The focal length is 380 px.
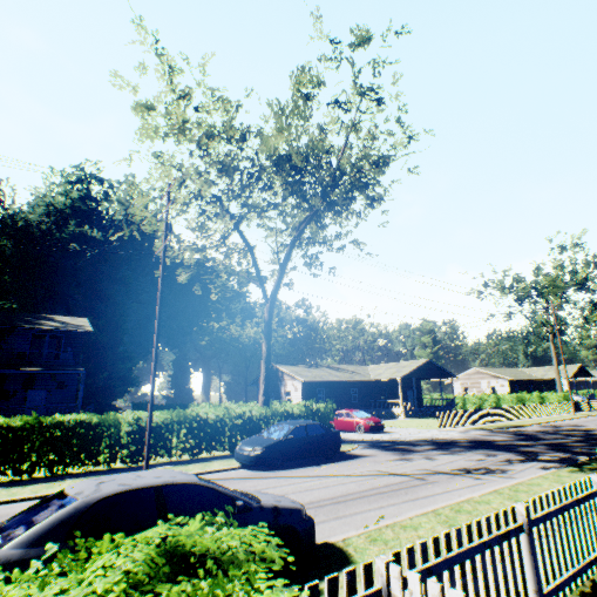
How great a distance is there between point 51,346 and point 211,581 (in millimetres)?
41247

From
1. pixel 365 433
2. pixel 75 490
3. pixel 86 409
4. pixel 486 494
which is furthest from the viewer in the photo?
pixel 86 409

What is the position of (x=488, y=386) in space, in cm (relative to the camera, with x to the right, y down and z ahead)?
(3185, 1470, 6151)

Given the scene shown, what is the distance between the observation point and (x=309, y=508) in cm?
953

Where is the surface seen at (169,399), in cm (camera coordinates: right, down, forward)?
(-2478, 1954, 7443)

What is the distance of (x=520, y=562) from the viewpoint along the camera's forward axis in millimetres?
4470

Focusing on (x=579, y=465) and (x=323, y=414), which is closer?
(x=579, y=465)

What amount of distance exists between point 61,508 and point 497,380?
66.9 metres

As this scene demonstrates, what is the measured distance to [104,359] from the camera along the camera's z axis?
162 ft

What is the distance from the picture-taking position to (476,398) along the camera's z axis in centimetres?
5104

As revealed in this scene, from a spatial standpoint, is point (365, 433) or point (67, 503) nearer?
point (67, 503)

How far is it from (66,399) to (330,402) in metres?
22.7

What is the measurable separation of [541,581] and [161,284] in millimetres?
14621

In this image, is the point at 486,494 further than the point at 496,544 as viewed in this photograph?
Yes

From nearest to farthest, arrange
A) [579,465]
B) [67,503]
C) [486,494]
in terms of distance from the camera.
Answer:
[67,503]
[486,494]
[579,465]

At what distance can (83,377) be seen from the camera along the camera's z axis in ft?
93.7

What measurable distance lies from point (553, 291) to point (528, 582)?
48.1 meters

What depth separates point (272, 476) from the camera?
44.4 ft

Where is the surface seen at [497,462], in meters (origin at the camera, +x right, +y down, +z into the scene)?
(7.79, 6.39, 14.39)

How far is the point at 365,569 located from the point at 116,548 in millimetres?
2033

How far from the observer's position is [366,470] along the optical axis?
13862 mm

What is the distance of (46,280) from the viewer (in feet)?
186

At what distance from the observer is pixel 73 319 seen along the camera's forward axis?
36.7 meters
